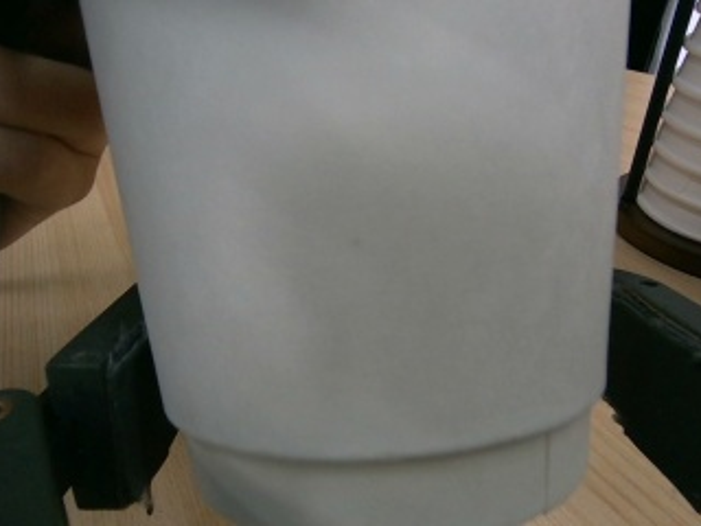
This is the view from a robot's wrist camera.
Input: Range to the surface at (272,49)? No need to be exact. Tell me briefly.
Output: Close to 4cm.
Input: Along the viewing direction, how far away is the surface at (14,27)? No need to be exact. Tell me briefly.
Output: Around 10cm.
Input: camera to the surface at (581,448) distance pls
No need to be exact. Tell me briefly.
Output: The depth is 6cm.
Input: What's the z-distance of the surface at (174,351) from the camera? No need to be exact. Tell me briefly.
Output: Somewhere near 6cm.
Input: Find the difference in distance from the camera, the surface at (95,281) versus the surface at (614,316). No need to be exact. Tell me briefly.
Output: by 15cm
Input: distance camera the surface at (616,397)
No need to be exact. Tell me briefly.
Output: About 8cm from the camera.
